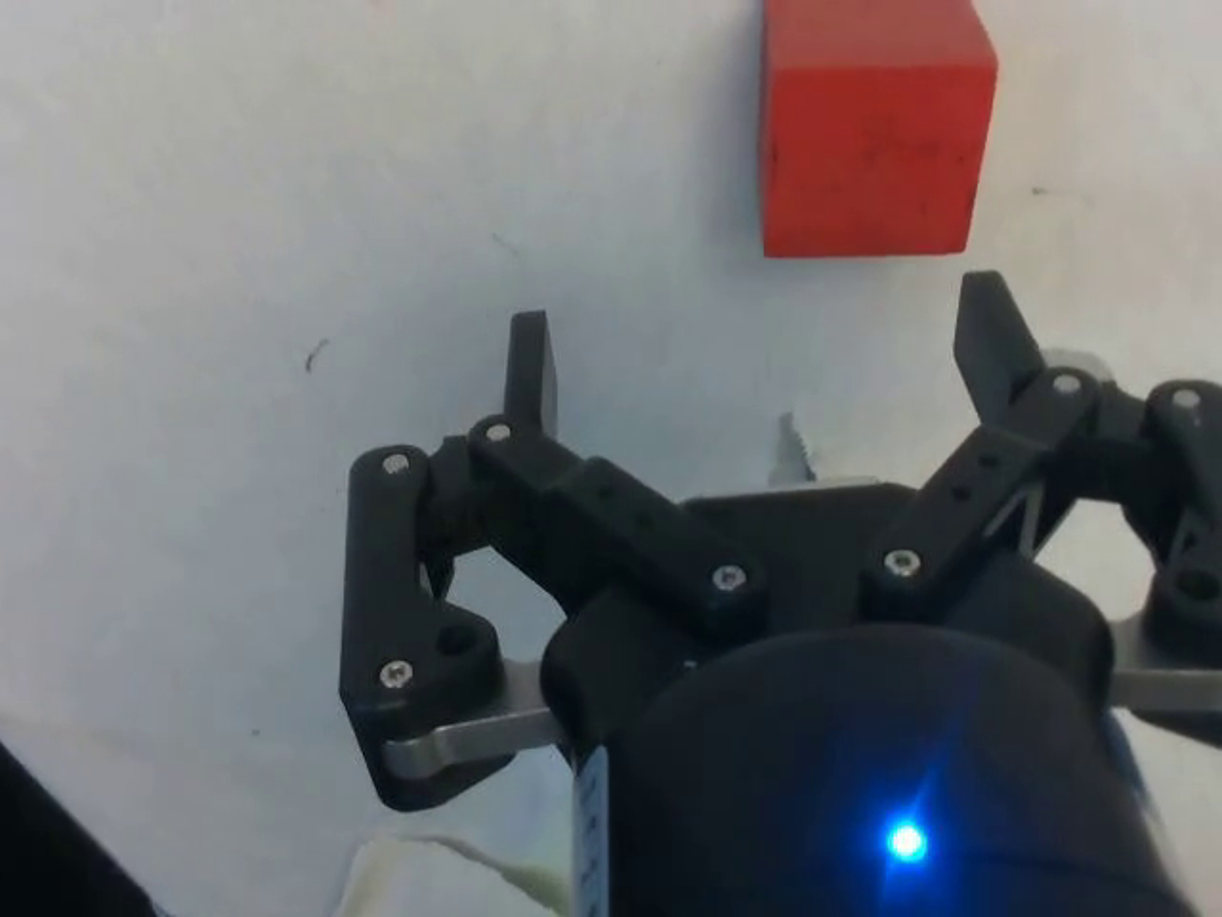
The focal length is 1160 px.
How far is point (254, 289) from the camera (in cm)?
36.3
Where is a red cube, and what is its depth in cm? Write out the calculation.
Position in the image: (881, 86)
Opposite edges: (760, 127), (988, 127)
Size in pixels = 988 − 760 = 228 px
Actual size ≈ 5.1 cm
Depth = focal length × actual size / size in pixels = 1160 × 5.1 / 228 = 25.9 cm
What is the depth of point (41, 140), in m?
0.333
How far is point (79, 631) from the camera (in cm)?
47.5
